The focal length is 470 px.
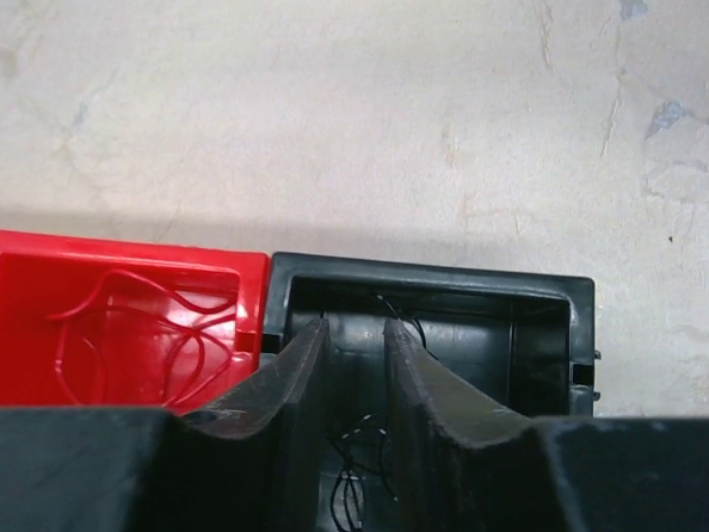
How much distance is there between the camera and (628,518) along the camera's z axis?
0.029 m

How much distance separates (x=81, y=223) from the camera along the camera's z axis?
275 mm

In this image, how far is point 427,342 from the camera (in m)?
0.242

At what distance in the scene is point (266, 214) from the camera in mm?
266

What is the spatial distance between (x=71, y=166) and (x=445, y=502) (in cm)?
30.3

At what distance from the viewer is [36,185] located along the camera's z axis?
28.2 centimetres

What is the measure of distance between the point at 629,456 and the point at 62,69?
1.181 ft

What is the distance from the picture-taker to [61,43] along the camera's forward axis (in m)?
0.300

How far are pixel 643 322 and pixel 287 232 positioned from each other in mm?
194

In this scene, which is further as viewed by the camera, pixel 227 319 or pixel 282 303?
pixel 227 319

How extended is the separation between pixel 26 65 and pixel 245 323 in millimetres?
256

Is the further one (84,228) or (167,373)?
(84,228)

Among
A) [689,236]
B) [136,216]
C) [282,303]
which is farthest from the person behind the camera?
[136,216]

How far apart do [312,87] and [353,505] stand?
0.757 feet

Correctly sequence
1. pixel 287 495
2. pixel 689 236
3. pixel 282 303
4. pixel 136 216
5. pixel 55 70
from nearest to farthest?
pixel 287 495 < pixel 282 303 < pixel 689 236 < pixel 136 216 < pixel 55 70

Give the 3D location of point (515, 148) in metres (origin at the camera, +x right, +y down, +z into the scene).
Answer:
(0.089, -0.065, 0.261)

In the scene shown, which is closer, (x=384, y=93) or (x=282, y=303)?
(x=282, y=303)

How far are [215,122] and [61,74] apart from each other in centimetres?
10.9

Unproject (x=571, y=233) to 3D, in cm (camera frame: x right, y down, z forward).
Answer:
(11.6, -1.8, 24.9)

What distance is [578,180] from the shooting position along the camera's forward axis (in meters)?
0.254

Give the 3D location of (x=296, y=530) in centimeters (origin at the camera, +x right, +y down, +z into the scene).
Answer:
(-1.1, 5.0, 8.7)

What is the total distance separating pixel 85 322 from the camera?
241 millimetres

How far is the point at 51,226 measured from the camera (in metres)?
0.276
